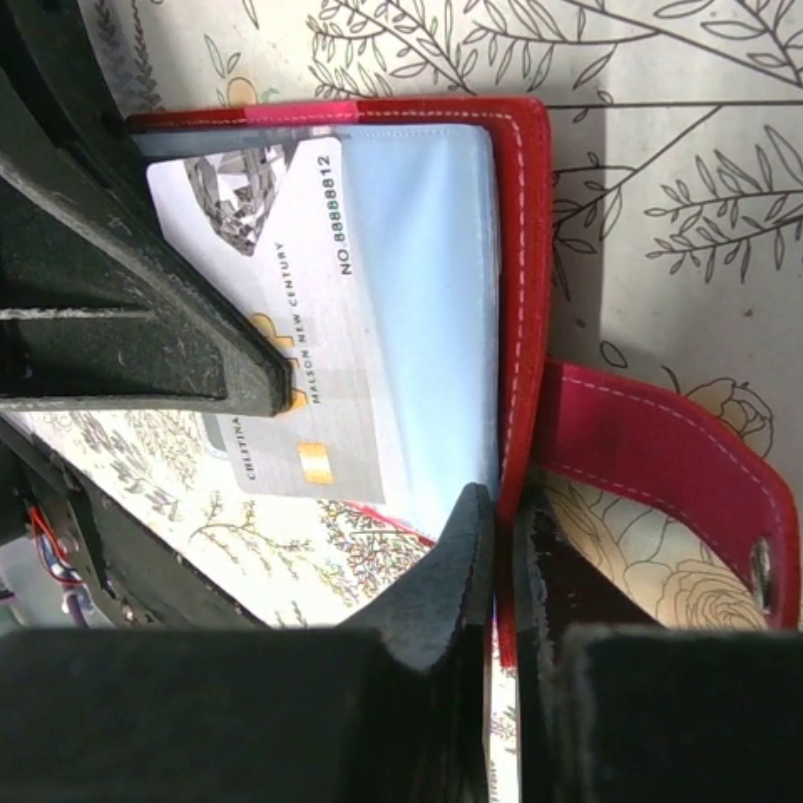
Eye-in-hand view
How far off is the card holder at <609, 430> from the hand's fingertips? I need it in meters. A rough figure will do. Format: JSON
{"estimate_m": 0.03}
